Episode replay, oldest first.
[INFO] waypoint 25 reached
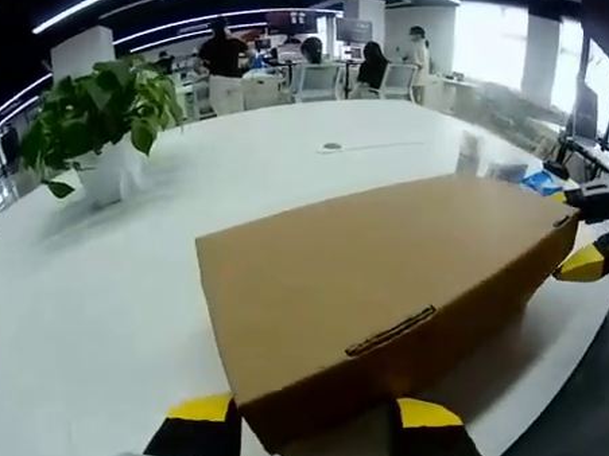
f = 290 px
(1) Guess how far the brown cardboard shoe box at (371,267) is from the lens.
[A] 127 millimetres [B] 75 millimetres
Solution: [A] 127 millimetres
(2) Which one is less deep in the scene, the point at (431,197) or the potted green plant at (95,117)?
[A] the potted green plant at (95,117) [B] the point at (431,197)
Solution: [B] the point at (431,197)
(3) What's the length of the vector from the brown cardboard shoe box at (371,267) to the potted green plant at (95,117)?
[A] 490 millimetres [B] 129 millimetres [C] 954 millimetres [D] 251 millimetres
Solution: [A] 490 millimetres
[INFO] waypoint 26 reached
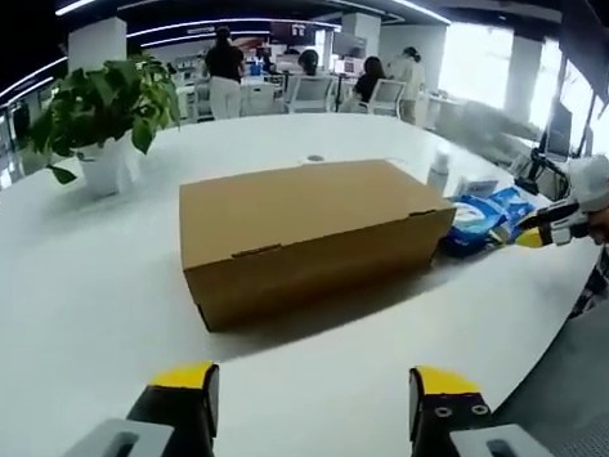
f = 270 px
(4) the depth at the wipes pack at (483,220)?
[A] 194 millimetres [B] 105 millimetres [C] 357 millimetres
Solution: [C] 357 millimetres
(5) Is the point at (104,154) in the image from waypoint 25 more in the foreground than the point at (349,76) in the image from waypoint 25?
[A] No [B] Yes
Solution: [B] Yes
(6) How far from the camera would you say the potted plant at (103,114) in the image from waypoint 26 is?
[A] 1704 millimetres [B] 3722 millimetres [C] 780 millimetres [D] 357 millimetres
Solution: [D] 357 millimetres
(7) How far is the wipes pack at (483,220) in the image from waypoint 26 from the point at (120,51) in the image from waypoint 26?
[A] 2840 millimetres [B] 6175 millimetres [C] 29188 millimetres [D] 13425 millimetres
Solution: [B] 6175 millimetres
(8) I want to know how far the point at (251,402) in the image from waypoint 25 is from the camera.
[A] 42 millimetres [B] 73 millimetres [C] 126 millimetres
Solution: [B] 73 millimetres
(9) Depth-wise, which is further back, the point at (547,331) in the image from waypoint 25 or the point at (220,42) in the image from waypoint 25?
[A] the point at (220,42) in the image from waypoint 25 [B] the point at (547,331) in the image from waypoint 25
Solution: [A] the point at (220,42) in the image from waypoint 25
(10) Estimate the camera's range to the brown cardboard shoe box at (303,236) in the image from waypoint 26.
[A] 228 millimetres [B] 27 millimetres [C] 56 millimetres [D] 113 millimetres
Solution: [A] 228 millimetres
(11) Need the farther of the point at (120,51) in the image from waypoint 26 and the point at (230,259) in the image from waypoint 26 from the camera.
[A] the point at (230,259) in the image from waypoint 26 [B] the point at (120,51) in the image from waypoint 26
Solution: [B] the point at (120,51) in the image from waypoint 26
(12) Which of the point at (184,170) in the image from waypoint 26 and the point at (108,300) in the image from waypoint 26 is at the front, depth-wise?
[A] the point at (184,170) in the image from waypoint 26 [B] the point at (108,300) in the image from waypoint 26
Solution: [B] the point at (108,300) in the image from waypoint 26
